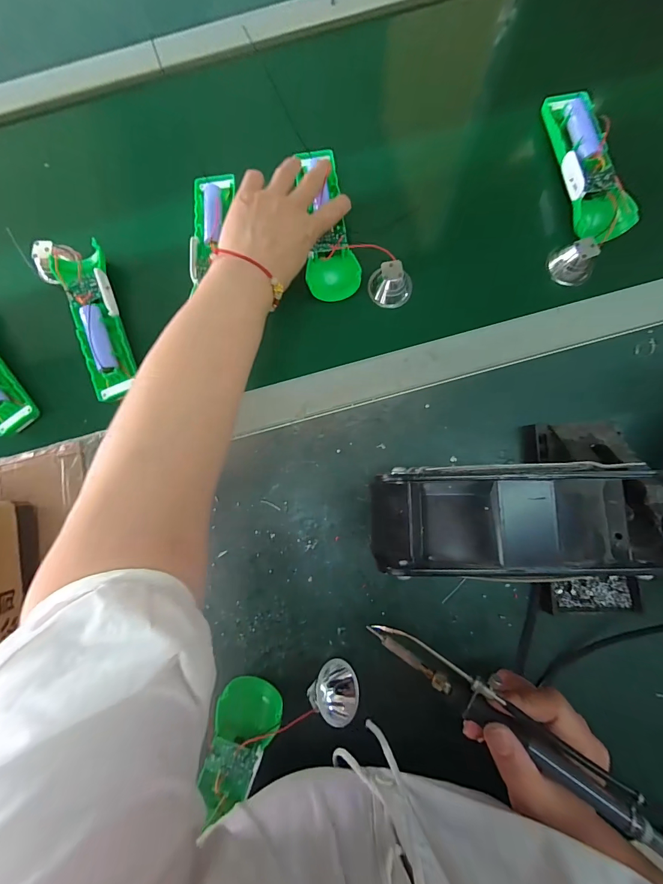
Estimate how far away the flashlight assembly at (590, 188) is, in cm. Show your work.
Edges: (573, 92), (580, 284)
Physical size ≈ 18.9 cm
Size in pixels = √((580 − 573)² + (284 − 92)²) = 192 px
Focal length ≈ 360 px
Distance from the camera = focal length × physical size / size in pixels = 360 × 18.9 / 192 = 35.4 cm
